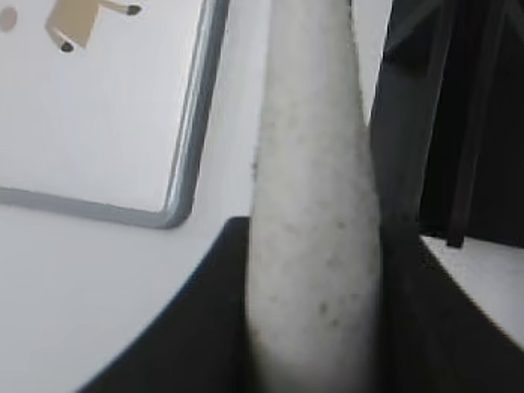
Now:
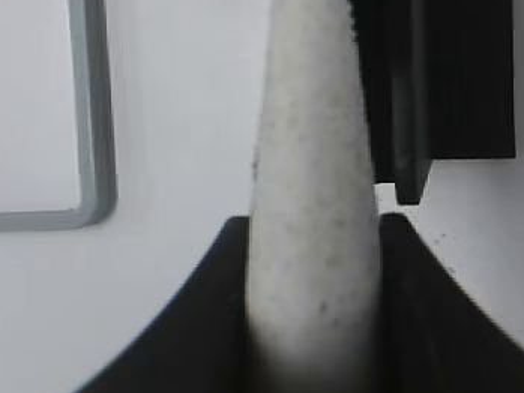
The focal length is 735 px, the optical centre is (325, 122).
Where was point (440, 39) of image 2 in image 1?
[483, 141]
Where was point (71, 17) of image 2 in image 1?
[193, 60]
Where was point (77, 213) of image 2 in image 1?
[158, 216]
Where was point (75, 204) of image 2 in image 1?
[158, 208]
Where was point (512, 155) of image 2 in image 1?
[523, 245]
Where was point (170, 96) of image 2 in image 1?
[255, 139]
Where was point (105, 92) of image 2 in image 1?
[204, 124]
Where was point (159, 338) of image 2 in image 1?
on the gripper
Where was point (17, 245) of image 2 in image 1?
[99, 232]
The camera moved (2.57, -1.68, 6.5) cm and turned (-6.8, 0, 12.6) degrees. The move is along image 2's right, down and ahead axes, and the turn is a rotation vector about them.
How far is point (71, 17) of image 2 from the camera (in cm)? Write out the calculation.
Match in image 1: (193, 60)
Lens distortion: small
Without the rotation = (193, 60) rotated by (6.8, 0, -12.6) degrees = (171, 3)
Parallax in x = 171 - 71 = 100 px
Pixels from centre = 171 - 325 = -154 px
Depth = (focal length * move right - pixels from centre * move ahead) / parallax = (735 * 2.57 - (-154) * 6.5) / 100 = (1888.95 - (-1001)) / 100 = 2889.95 / 100 = 28.9 cm
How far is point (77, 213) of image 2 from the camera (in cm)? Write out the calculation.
Match in image 1: (158, 216)
Lens distortion: small
Without the rotation = (158, 216) rotated by (6.8, 0, -12.6) degrees = (175, 163)
Parallax in x = 175 - 77 = 98 px
Pixels from centre = 175 - 325 = -150 px
Depth = (focal length * move right - pixels from centre * move ahead) / parallax = (735 * 2.57 - (-150) * 6.5) / 98 = (1888.95 - (-975)) / 98 = 2863.95 / 98 = 29.2 cm
